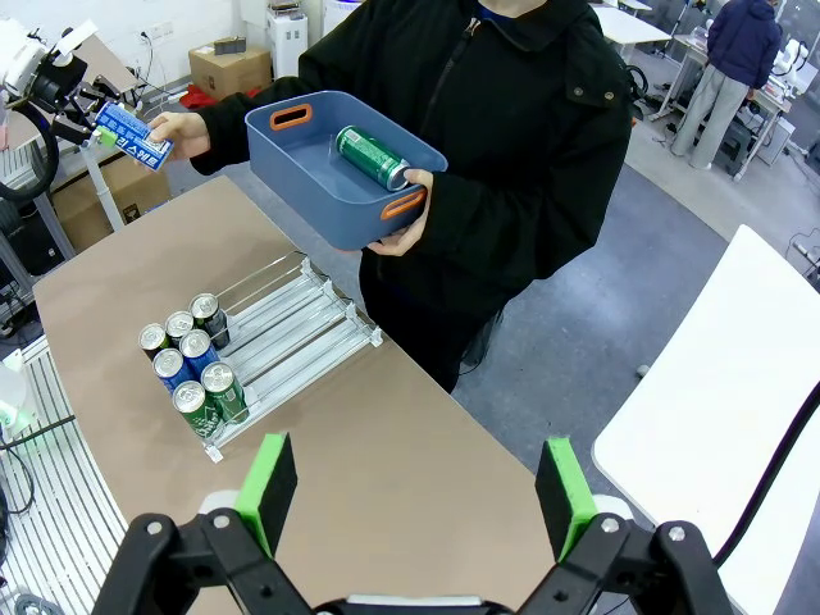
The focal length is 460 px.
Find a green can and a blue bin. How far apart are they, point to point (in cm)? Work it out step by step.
Green can: pixel (368, 154), depth ~ 68.2 cm
Blue bin: pixel (354, 212), depth ~ 56.5 cm
Offset in the image plane ~ 12.1 cm
Depth offset = 68.2 - 56.5 = 11.7 cm
Straight-line distance = sqrt(offset in the image plane**2 + depth offset**2) = sqrt(12.1**2 + 11.7**2) = 16.8 cm
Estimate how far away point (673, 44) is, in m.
4.295
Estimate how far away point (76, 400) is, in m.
0.725
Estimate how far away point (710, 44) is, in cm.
235.3
